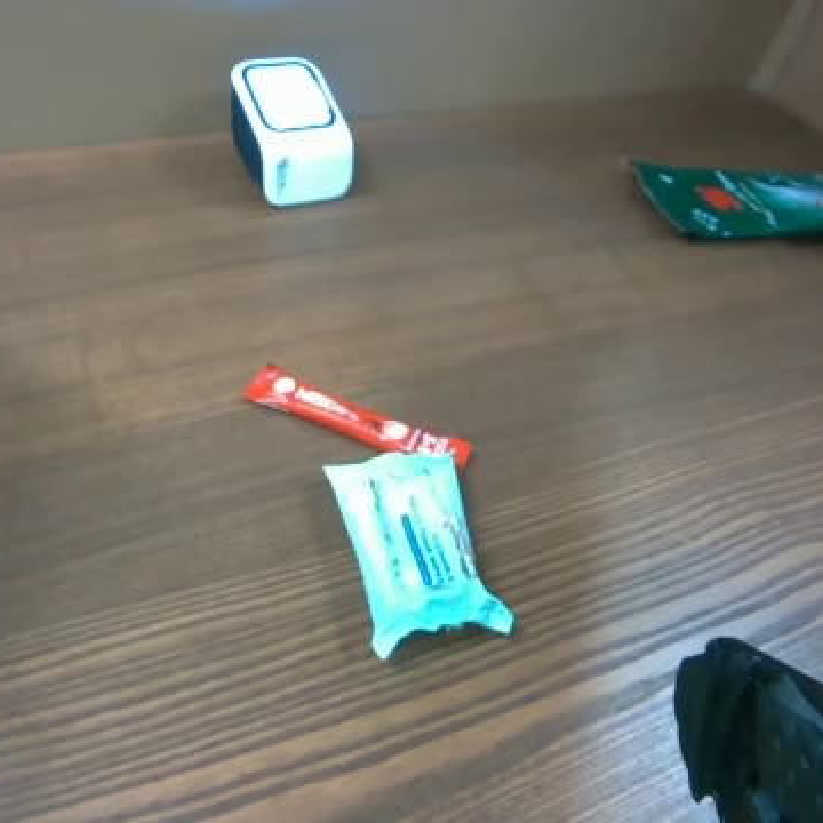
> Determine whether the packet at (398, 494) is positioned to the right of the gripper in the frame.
yes
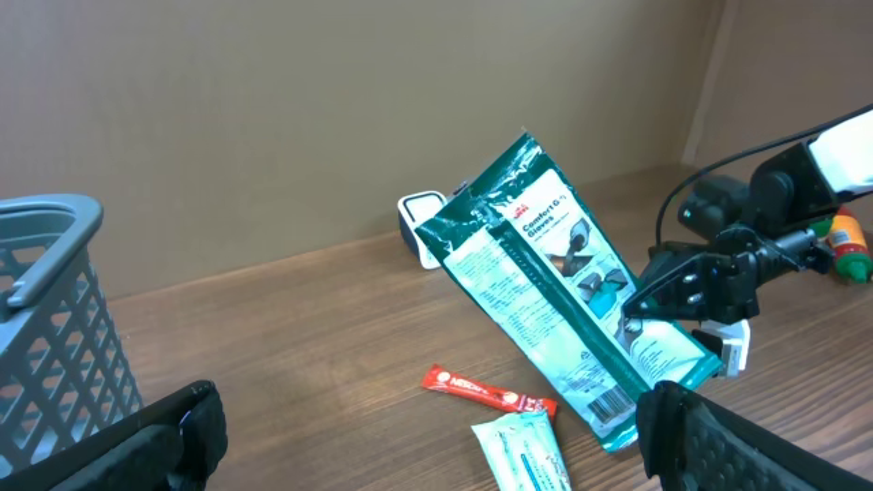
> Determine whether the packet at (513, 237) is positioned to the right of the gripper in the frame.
yes
